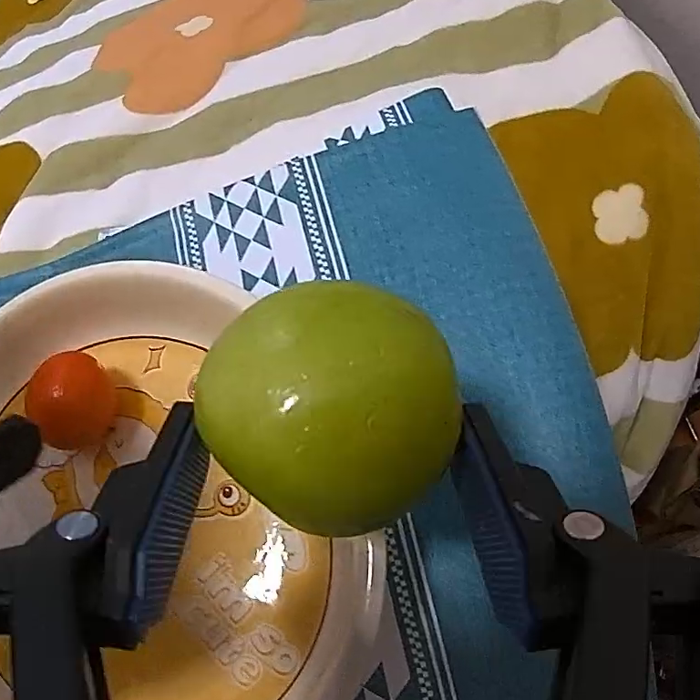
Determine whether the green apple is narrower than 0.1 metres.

Yes

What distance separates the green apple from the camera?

~0.089 metres

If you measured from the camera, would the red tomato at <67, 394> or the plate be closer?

The plate

